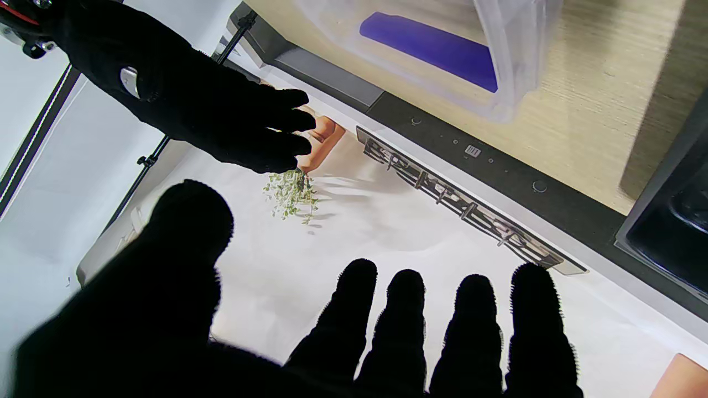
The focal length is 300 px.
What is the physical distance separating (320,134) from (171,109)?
1.679ft

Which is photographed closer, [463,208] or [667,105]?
[667,105]

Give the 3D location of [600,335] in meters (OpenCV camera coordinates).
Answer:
(0.343, 0.196, 0.431)

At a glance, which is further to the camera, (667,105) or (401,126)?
(401,126)

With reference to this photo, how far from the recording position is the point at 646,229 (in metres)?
0.314

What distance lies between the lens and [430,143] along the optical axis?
23.56 inches

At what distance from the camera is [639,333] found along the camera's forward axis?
411mm

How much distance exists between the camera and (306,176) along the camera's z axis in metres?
0.723

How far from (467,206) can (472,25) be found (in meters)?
0.372

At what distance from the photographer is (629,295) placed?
1.403 feet

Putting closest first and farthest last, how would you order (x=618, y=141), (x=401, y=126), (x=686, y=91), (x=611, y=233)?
(x=686, y=91) → (x=618, y=141) → (x=611, y=233) → (x=401, y=126)

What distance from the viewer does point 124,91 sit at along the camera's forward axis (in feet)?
0.741

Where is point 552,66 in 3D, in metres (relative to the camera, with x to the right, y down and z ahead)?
(0.141, -0.099, 0.222)

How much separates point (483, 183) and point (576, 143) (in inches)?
9.63

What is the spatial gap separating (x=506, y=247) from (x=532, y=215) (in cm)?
6.9

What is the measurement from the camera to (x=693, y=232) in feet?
0.979

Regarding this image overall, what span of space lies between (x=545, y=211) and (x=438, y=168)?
19.4 centimetres

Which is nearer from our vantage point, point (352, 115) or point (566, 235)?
point (566, 235)

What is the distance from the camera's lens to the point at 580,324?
1.461ft

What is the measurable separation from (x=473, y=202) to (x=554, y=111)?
287 mm

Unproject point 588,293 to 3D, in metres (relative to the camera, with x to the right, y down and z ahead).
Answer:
(0.339, 0.140, 0.450)

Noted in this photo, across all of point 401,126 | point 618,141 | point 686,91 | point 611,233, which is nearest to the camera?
point 686,91

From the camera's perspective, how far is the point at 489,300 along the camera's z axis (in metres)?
0.120
